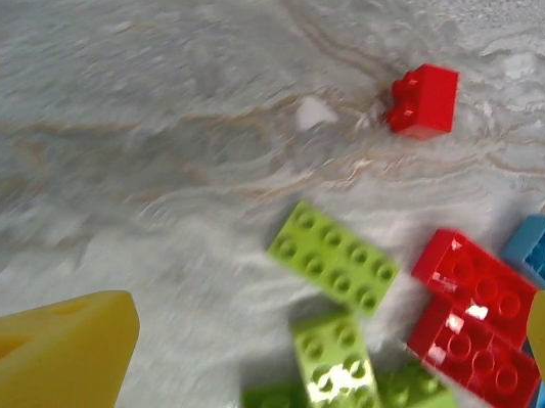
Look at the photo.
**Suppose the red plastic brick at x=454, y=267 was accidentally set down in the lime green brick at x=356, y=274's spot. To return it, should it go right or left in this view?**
Right.

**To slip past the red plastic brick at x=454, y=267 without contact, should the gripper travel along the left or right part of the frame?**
Left.

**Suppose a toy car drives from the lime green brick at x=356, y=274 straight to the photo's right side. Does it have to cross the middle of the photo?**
No.

